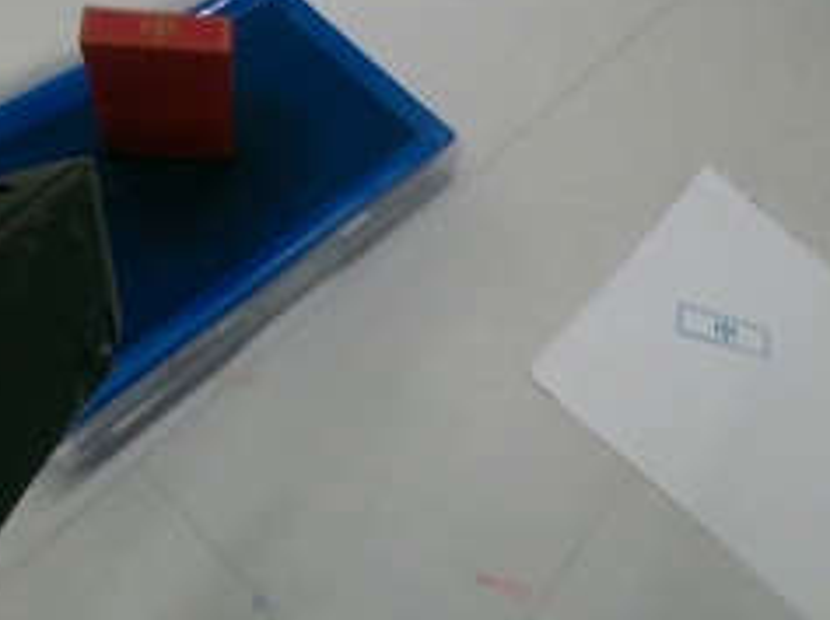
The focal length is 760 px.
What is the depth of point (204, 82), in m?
0.176
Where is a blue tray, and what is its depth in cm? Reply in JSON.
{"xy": [372, 180], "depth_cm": 21.1}
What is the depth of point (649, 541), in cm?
19.4
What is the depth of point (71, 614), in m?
0.160
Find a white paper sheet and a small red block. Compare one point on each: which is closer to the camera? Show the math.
White paper sheet: pixel (814, 436), depth ≈ 22.0 cm
Small red block: pixel (155, 78), depth ≈ 17.4 cm
Comparison: 17.4 < 22.0
Closer: small red block
